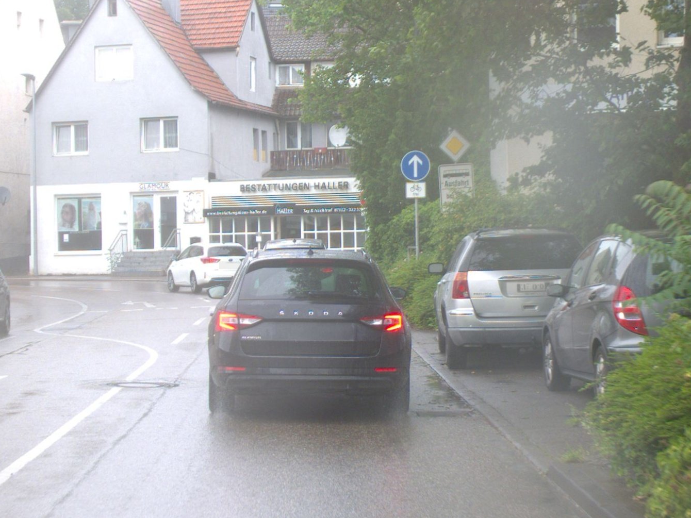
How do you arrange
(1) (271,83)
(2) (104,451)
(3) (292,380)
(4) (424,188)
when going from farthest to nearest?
(1) (271,83) → (4) (424,188) → (3) (292,380) → (2) (104,451)

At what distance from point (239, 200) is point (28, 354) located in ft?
146

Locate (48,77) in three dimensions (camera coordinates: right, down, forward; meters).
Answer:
(-13.08, -7.94, 77.72)

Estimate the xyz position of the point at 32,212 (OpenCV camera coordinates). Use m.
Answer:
(-13.44, -1.98, 75.78)

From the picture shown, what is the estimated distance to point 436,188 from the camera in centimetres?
3525

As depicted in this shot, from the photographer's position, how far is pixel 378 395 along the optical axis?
1453 centimetres

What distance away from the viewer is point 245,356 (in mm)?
14423

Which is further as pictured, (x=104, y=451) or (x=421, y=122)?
(x=421, y=122)

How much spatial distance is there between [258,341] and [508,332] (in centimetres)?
685

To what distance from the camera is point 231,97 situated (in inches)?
2715

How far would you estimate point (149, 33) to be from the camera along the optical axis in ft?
229

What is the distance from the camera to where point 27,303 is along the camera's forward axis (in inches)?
1263

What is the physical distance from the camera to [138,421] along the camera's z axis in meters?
15.1

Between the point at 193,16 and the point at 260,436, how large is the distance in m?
61.8

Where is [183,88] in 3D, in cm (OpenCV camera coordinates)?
(-636, -666, 6929)

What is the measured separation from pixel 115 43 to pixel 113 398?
54666 mm

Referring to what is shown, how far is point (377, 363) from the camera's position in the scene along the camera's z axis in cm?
1442

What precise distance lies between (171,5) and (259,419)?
196 ft

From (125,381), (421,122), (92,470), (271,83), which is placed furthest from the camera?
(271,83)

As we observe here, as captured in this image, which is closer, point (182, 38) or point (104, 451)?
point (104, 451)

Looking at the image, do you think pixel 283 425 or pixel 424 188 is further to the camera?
pixel 424 188

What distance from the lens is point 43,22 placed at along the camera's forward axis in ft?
254

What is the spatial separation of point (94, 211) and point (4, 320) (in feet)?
137
